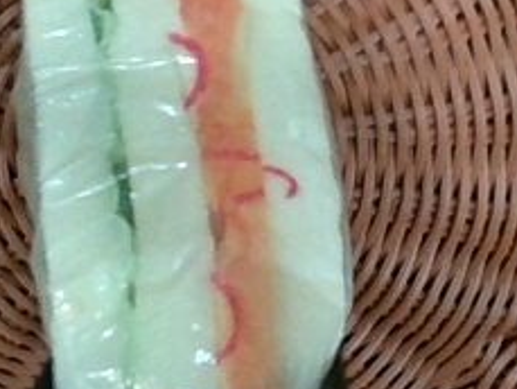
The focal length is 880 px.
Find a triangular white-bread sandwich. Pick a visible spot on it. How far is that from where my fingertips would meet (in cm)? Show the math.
Where the fingertips would meet: at (203, 381), depth: about 16.3 cm
Triangular white-bread sandwich: at (183, 225), depth: about 13.6 cm
Ahead = object depth - fingertip depth = 13.6 - 16.3 = -2.7 cm
Right of the fingertips: about -0.1 cm
Down from the fingertips: about -3.3 cm
Straight-line distance = sqrt(ahead^2 + right^2 + down^2) = sqrt((-2.7)^2 + (-0.1)^2 + (-3.3)^2) = 4.3 cm
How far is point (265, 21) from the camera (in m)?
0.151
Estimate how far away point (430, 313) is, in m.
0.230
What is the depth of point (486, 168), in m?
0.221
